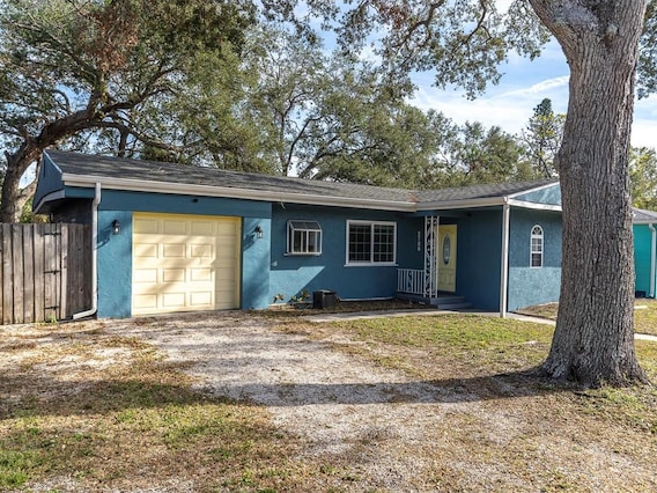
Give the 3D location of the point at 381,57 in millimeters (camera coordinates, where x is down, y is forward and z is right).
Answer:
(-4774, 12290, 1330)

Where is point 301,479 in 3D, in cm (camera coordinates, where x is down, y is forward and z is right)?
(153, 320, -18)

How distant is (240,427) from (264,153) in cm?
1871

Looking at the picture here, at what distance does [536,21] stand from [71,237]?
11258 mm

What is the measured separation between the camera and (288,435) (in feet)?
13.0

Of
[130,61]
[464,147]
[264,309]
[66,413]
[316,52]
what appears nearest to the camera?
[66,413]

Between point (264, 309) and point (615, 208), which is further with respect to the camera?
point (264, 309)

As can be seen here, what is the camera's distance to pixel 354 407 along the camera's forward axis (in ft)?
15.4

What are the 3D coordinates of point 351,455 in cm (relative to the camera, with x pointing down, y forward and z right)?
(155, 361, 17)

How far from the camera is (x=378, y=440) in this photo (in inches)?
154

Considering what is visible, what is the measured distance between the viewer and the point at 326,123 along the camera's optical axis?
1005 inches

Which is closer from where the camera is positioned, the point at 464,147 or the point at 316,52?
the point at 316,52

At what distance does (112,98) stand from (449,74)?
1338 cm

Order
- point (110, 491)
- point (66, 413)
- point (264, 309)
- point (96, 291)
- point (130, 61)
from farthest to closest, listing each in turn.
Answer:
point (130, 61), point (264, 309), point (96, 291), point (66, 413), point (110, 491)

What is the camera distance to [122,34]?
9.55 meters

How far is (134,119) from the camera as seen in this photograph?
62.9 ft

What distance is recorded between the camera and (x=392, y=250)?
13253 millimetres

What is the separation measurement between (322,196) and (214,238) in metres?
2.71

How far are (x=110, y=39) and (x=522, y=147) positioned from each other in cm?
2853

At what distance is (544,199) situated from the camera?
12256mm

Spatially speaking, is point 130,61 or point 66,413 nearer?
point 66,413

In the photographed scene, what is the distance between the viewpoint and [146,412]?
4.38m

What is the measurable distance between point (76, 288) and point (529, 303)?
10.4 meters
